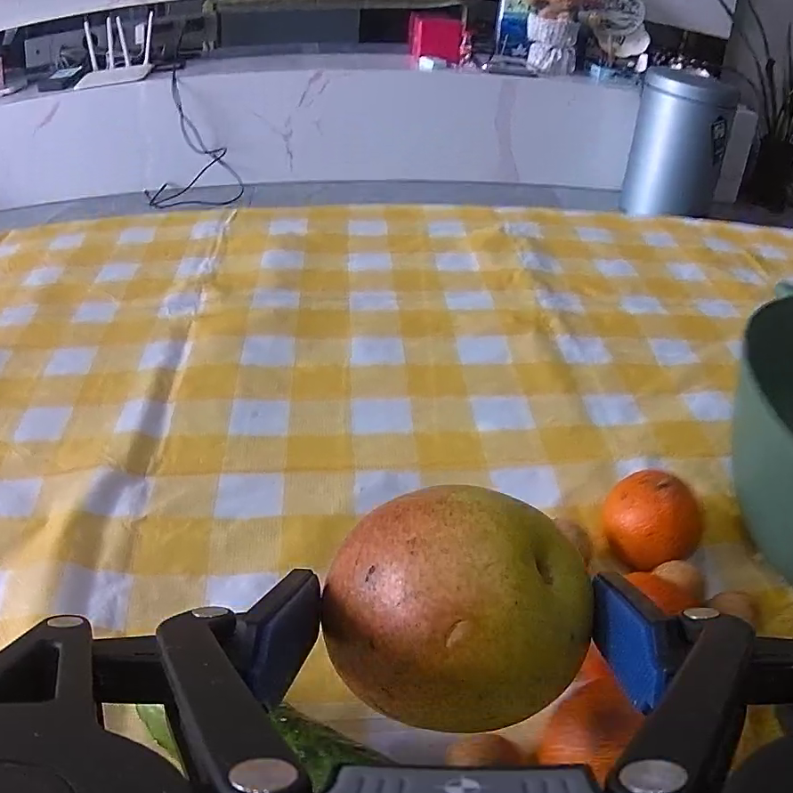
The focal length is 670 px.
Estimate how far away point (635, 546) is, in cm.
26.2
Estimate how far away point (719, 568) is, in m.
0.278
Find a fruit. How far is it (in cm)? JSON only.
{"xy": [455, 611], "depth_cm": 12.4}
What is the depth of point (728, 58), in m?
1.782
